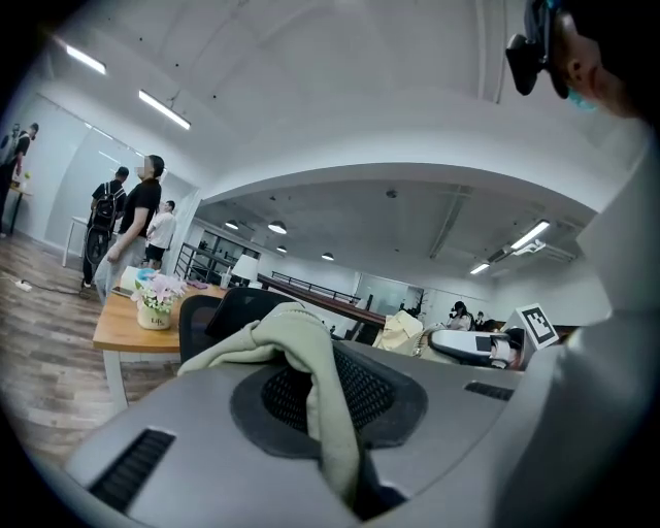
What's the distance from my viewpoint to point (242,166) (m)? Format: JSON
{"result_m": 2.438}
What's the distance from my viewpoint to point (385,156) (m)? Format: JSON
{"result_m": 1.125}
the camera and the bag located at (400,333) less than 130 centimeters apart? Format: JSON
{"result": true}
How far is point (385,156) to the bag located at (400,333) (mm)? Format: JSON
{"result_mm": 1351}
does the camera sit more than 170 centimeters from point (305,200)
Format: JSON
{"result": true}
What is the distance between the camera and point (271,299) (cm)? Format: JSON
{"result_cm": 51.4}
